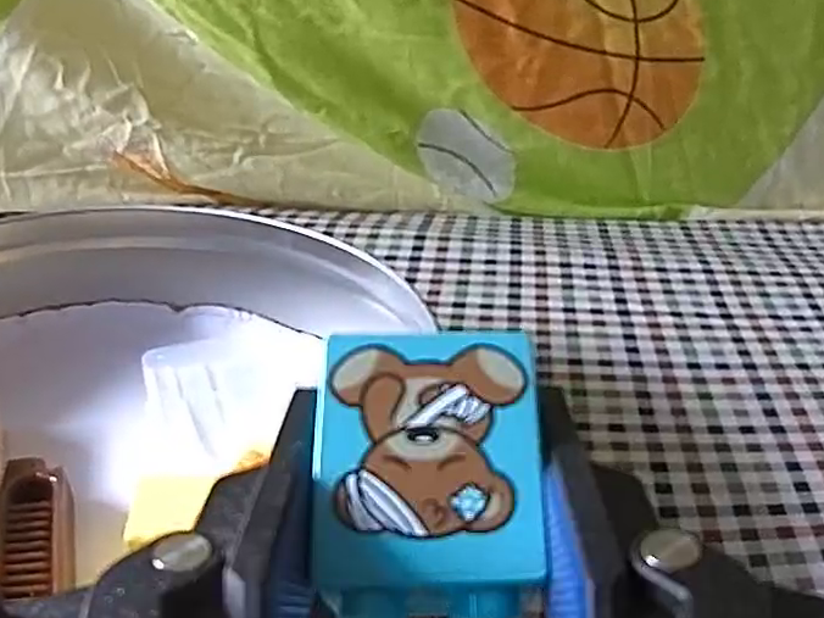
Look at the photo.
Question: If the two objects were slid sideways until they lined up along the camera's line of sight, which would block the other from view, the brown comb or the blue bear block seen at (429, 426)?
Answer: The blue bear block.

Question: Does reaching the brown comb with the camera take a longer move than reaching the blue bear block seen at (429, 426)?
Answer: Yes.

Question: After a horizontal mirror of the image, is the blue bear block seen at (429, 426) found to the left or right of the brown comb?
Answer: Left.

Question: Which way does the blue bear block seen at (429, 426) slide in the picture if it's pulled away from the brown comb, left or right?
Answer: Right.

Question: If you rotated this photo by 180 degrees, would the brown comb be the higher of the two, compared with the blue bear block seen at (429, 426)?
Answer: Yes.

